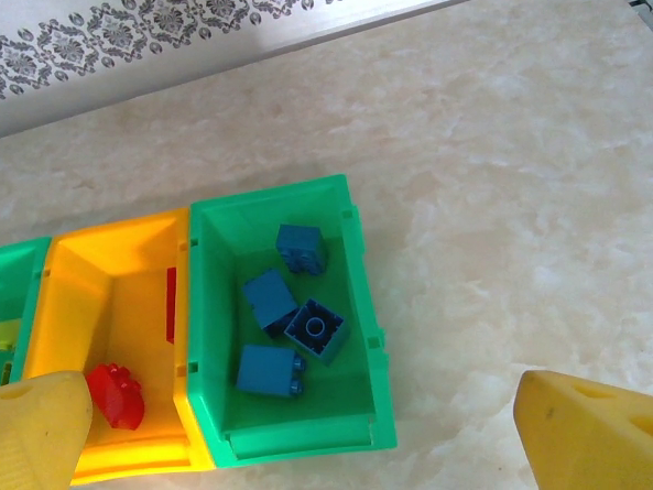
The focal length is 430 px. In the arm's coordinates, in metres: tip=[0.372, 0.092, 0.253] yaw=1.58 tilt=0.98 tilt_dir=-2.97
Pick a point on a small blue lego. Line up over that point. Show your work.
Small blue lego: at (316, 327)
Spot straight below the gripper: (379, 443)
Error right in the image ≈ -0.037 m
Error up in the image ≈ 0.076 m
Image right, in the arm's axes = (cos(yaw), sin(yaw)) = (cos(1.58), sin(1.58)) = (-0.009, 1.000)
Image up, in the arm's axes = (-sin(yaw), cos(yaw)) = (-1.000, -0.009)
Move = error right · image right + error up · image up = -0.037 · (-0.009, 1.000) + 0.076 · (-1.000, -0.009) = (-0.076, -0.038) m
Goal = tip + move = (0.372, 0.092) + (-0.076, -0.038) = (0.296, 0.054) m
Length of the move = √((-0.076)² + (-0.038)²) = 0.085 m
Lined up before the move (within 0.02 m)? 0.085 ≥ 0.02, so no
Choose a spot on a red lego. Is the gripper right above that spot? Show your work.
Red lego: at (116, 393)
Spot straight below the gripper: (379, 443)
Error right in the image ≈ -0.191 m
Error up in the image ≈ 0.037 m
Image right, in the arm's axes = (cos(yaw), sin(yaw)) = (cos(1.58), sin(1.58)) = (-0.009, 1.000)
Image up, in the arm's axes = (-sin(yaw), cos(yaw)) = (-1.000, -0.009)
Move = error right · image right + error up · image up = -0.191 · (-0.009, 1.000) + 0.037 · (-1.000, -0.009) = (-0.035, -0.191) m
Goal = tip + move = (0.372, 0.092) + (-0.035, -0.191) = (0.337, -0.099) m
Length of the move = √((-0.035)² + (-0.191)²) = 0.194 m
Lined up (within 0.02 m)? 0.194 ≥ 0.02, so no
